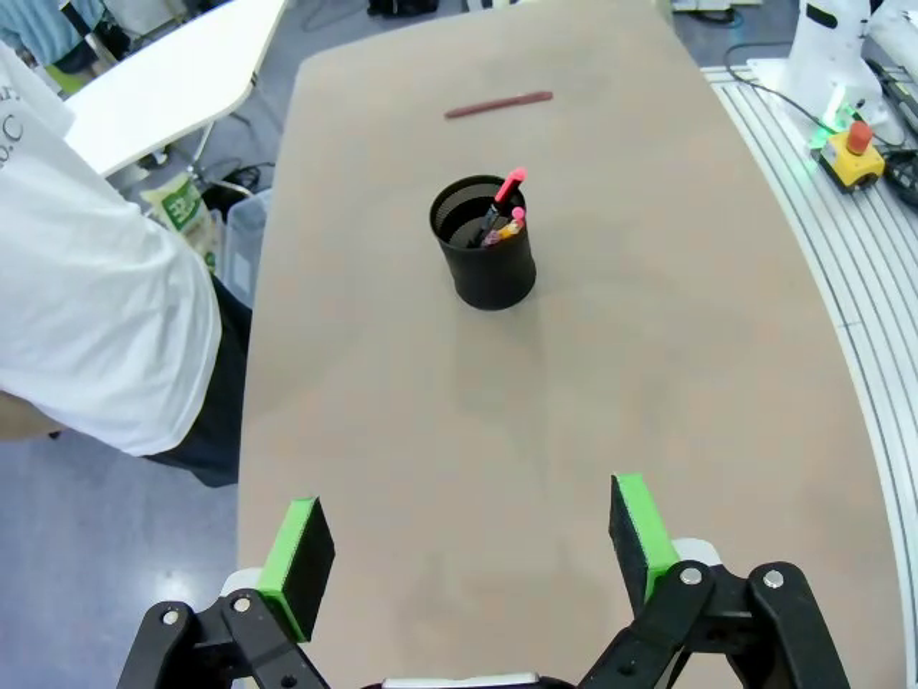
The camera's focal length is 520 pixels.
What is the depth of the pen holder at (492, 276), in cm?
48.1
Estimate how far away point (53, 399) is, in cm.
50.0
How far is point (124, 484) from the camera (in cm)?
164.1
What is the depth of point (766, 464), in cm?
38.2
